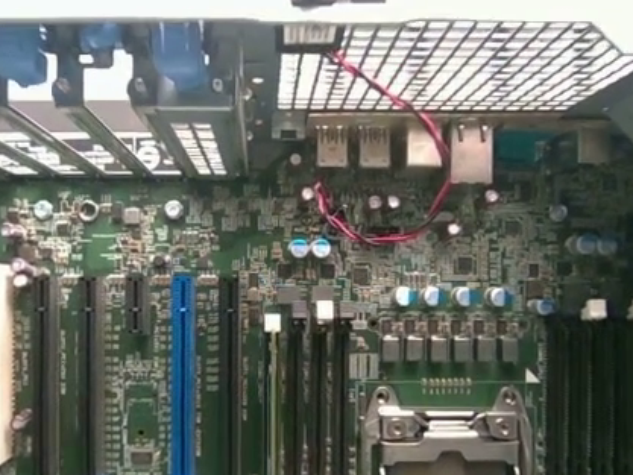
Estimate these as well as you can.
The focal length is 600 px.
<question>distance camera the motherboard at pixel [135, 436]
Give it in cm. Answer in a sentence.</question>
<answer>The motherboard at pixel [135, 436] is at a depth of 25.8 cm.</answer>
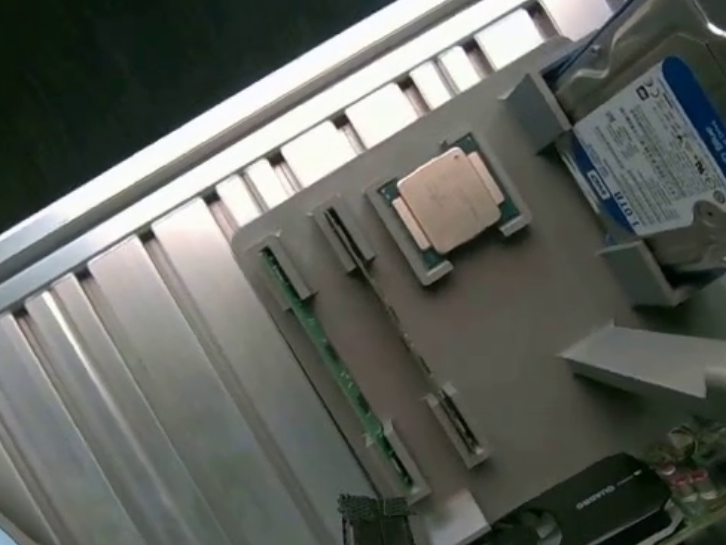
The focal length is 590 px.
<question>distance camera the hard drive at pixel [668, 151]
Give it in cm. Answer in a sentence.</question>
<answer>The hard drive at pixel [668, 151] is at a depth of 22.0 cm.</answer>
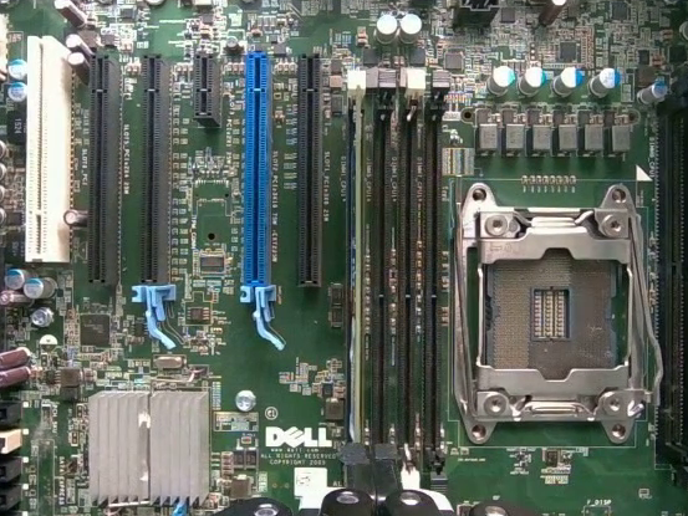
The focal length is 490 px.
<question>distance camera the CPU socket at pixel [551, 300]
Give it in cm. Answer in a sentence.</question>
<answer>The CPU socket at pixel [551, 300] is at a depth of 19.6 cm.</answer>
